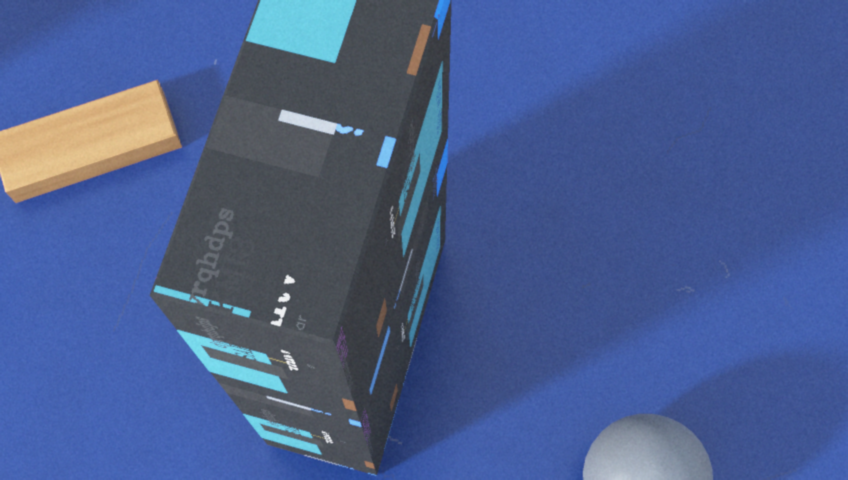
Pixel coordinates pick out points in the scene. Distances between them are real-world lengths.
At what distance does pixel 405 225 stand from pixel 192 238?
6.9 cm

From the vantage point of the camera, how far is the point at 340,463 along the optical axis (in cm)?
39.3

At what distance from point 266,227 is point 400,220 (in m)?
0.049

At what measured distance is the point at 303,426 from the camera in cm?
34.0

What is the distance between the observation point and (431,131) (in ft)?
0.969

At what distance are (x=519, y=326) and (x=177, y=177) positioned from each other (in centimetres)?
13.3

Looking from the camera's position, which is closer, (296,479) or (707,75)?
(296,479)

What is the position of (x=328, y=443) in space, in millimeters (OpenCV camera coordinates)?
(-28, 60, 358)

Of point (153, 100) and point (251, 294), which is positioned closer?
point (251, 294)

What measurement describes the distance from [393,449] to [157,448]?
7.8 centimetres

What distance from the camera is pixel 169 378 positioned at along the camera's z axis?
0.409 meters

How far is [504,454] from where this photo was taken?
400mm

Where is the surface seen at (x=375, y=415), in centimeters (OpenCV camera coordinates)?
(-1.4, 4.9, 34.1)

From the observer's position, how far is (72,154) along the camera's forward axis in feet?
1.389

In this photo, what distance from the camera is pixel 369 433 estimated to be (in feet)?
1.107

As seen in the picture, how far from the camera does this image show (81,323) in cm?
41.6

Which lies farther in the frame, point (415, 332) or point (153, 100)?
point (153, 100)
